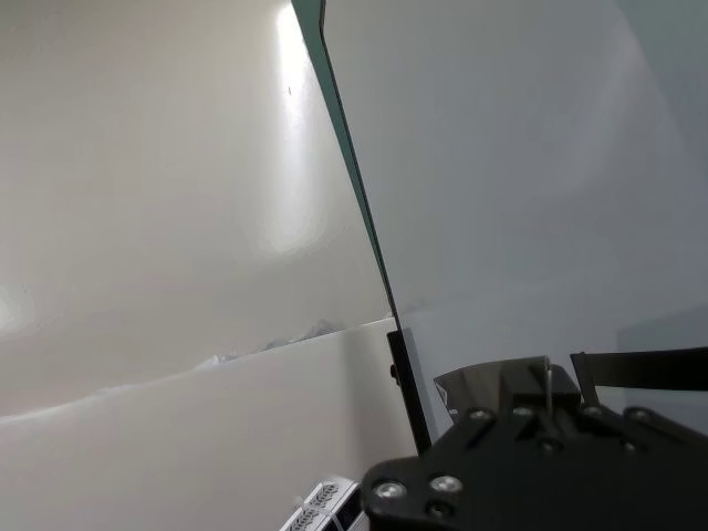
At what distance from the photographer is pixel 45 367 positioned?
1204mm

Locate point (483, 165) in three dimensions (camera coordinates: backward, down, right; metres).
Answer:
(-0.414, -0.067, 0.074)

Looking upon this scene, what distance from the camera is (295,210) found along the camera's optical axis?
1.311m

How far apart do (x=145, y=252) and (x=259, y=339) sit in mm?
277

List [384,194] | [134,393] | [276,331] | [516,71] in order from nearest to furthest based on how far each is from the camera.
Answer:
[516,71]
[384,194]
[134,393]
[276,331]

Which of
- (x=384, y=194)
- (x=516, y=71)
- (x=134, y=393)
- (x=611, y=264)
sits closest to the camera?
(x=611, y=264)

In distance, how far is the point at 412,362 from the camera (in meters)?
0.823

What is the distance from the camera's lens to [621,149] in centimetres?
26.5

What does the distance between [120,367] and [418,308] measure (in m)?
0.716

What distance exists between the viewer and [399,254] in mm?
741

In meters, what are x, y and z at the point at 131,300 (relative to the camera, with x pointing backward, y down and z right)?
(-1.246, 0.047, -0.431)

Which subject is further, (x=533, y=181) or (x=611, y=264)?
(x=533, y=181)

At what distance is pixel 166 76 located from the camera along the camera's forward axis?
1385 mm

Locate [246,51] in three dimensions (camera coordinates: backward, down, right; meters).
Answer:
(-1.412, -0.468, -0.247)

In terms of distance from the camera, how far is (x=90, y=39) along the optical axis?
4.599ft

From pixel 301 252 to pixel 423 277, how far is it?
66.4 cm

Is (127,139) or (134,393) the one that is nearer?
(134,393)

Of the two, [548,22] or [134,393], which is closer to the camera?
[548,22]

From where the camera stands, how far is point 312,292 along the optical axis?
4.151ft

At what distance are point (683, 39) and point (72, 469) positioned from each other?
96.8 cm

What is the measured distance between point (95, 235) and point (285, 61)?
524 millimetres

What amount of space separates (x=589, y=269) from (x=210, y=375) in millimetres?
791

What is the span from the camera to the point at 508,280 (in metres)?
0.422
